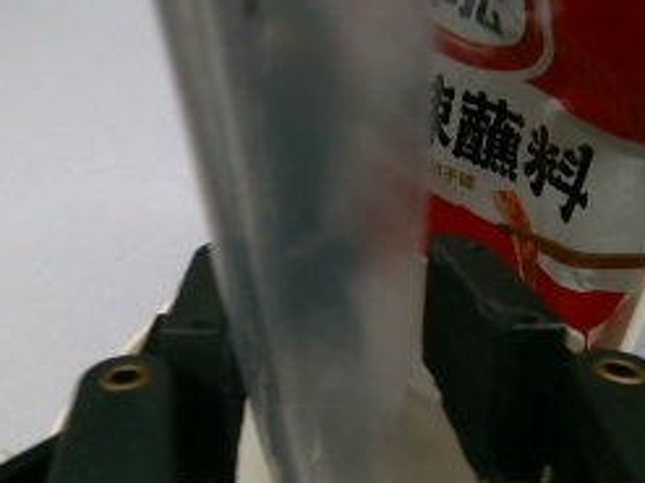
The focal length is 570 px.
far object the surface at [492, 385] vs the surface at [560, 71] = the surface at [560, 71]
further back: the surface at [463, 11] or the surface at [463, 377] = the surface at [463, 11]
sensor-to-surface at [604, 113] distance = 157 mm
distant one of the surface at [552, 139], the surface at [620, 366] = the surface at [552, 139]
